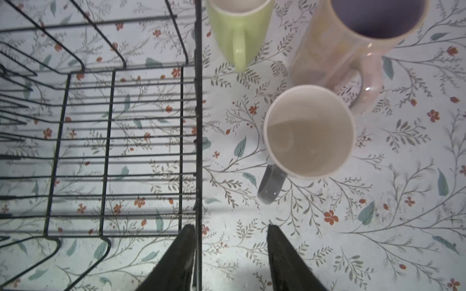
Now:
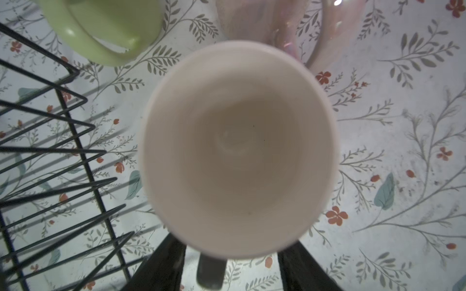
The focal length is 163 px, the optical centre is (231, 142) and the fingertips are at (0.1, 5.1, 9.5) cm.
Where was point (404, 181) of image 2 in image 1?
[380, 210]
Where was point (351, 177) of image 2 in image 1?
[347, 194]
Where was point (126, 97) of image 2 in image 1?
[216, 89]
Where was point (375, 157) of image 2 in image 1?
[365, 187]
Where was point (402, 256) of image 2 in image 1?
[368, 262]
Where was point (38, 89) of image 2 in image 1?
[161, 62]
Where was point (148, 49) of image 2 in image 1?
[242, 67]
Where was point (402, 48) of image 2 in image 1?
[397, 127]
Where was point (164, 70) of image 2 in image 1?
[247, 83]
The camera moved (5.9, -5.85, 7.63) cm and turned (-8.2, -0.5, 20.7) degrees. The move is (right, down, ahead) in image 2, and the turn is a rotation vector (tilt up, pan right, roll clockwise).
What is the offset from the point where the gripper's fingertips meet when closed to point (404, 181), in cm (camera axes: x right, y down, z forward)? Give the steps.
Match in image 1: (380, 210)
Lens distortion: small, but non-square pixels can throw off triangulation
Estimated depth ~ 15.5 cm
Right of the camera ~ 16.5 cm
Down from the camera ~ 3.4 cm
From the fingertips = (right, down, depth) - fingertips = (16.5, 3.4, 15.5) - (0.1, 5.1, 9.5) = (16.4, -1.7, 6.0) cm
Between the fingers? no
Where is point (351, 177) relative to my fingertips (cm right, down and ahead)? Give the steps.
Match in image 1: (347, 194)
Lens distortion: small
Without the rotation = (347, 194) rotated by (8.2, 0.5, -20.7) degrees = (354, 126)
Shift in y = 126 - 177 = -51 px
Pixels from centre = 126 - 142 = -16 px
Depth = (focal length * move down - pixels from centre * move ahead) / shift = (163 * (-5.85) - (-16) * 7.63) / (-51) = (-953.55 - (-122.08)) / (-51) = -831.47 / (-51) = 16.3 cm
Right of the camera ~ 12.1 cm
Down from the camera ~ 3.2 cm
From the fingertips = (right, down, depth) - fingertips = (12.1, 3.2, 16.3) - (0.1, 5.1, 9.5) = (12.0, -1.9, 6.8) cm
Between the fingers? no
